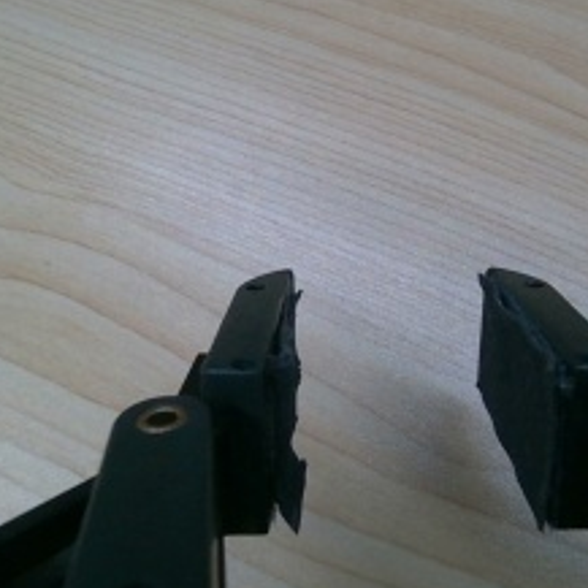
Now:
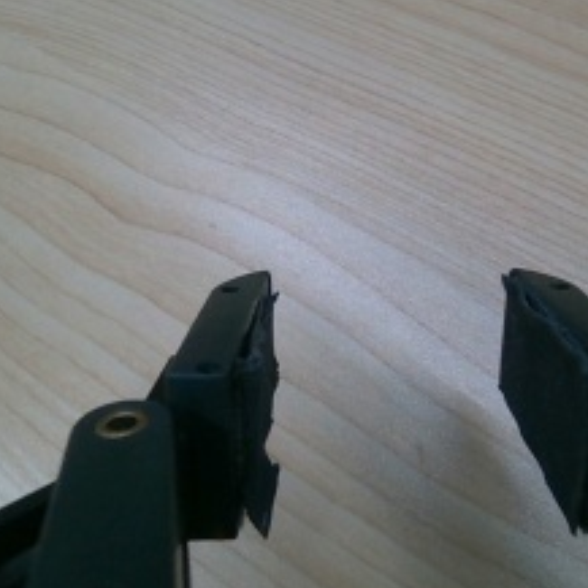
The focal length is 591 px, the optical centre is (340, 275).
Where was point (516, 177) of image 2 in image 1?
[343, 179]
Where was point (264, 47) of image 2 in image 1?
[93, 69]
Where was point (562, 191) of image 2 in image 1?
[387, 187]
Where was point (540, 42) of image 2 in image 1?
[365, 36]
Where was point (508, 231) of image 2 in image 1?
[335, 235]
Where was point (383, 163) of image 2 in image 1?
[214, 179]
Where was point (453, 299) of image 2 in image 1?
hidden
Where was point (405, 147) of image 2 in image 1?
[235, 160]
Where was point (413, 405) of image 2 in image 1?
hidden
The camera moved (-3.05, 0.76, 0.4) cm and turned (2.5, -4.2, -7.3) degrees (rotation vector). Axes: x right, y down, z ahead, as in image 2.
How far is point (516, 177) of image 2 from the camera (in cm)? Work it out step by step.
In image 1: (343, 179)
Lens distortion: small
Corrected for the turn = (343, 179) rotated by (-2.5, 4.2, 7.3) degrees = (397, 209)
Shift in x = 397 - 516 = -119 px
Pixels from centre = 397 - 340 = 57 px
Depth = (focal length * move right - pixels from centre * move ahead) / shift = (591 * (-3.05) - 57 * 0.4) / (-119) = (-1802.55 - 22.8) / (-119) = -1825.35 / (-119) = 15.3 cm
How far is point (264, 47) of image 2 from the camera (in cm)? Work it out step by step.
In image 1: (93, 69)
Lens distortion: small
Corrected for the turn = (93, 69) rotated by (-2.5, 4.2, 7.3) degrees = (171, 77)
Shift in x = 171 - 264 = -93 px
Pixels from centre = 171 - 340 = -169 px
Depth = (focal length * move right - pixels from centre * move ahead) / shift = (591 * (-3.05) - (-169) * 0.4) / (-93) = (-1802.55 - (-67.6)) / (-93) = -1734.95 / (-93) = 18.7 cm
